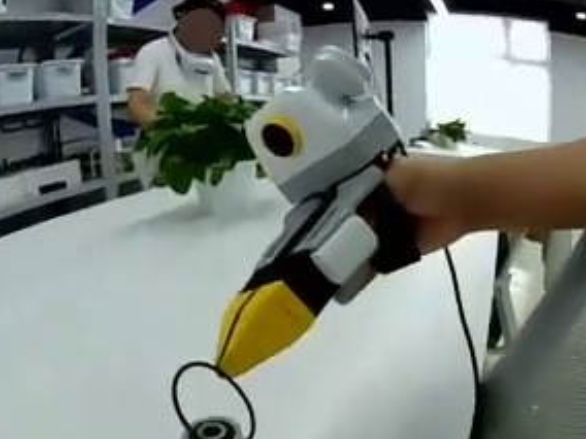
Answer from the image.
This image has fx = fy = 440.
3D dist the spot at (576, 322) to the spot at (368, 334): 21.7 centimeters.
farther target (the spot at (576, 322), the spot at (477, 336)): The spot at (477, 336).
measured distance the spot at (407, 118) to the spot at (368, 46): 340.5 centimeters.
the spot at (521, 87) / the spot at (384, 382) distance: 545.8 centimeters.
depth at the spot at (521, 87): 471.8 centimeters.
